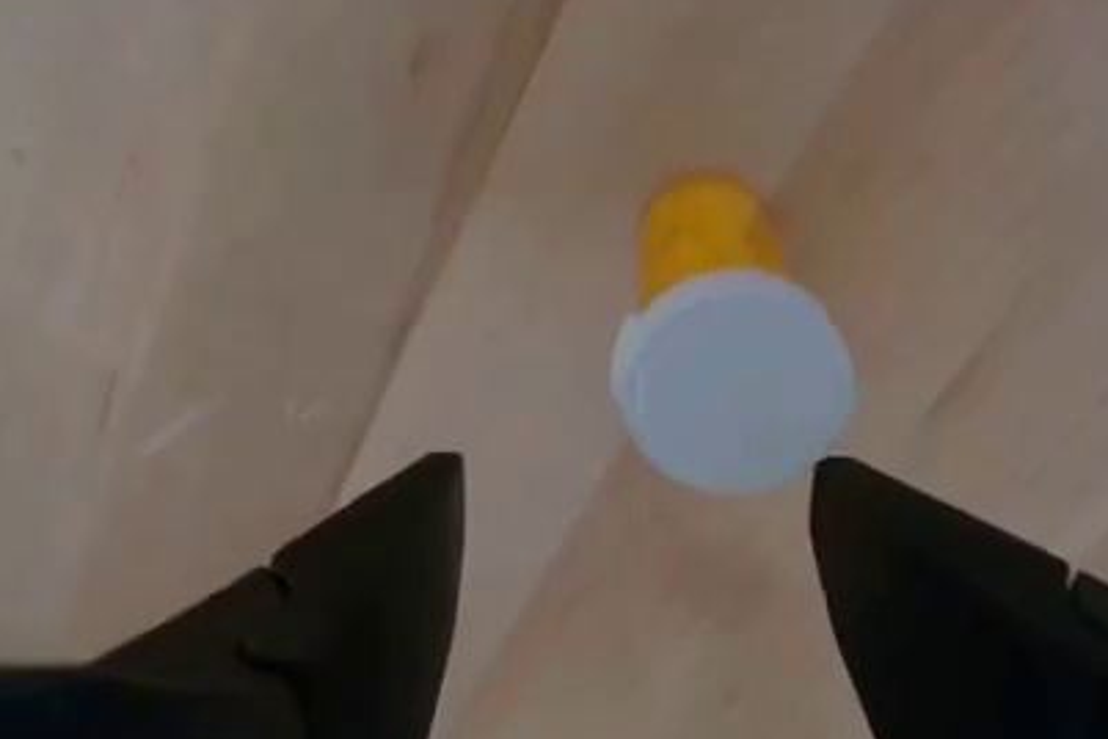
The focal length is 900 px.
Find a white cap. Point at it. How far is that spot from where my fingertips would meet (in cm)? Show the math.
Where the fingertips would meet: at (651, 500), depth ~ 11.0 cm
White cap: at (742, 442), depth ~ 11.1 cm
Forward = object depth - fingertip depth = 11.1 - 11.0 = 0.1 cm
Right of the fingertips ~ 1.2 cm
Down from the fingertips ~ -0.7 cm
Distance = sqrt(forward**2 + right**2 + down**2) = sqrt(0.1**2 + 1.2**2 + (-0.7)**2) = 1.4 cm
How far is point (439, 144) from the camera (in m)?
0.169
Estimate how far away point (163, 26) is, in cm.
16.0
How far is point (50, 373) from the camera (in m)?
0.190
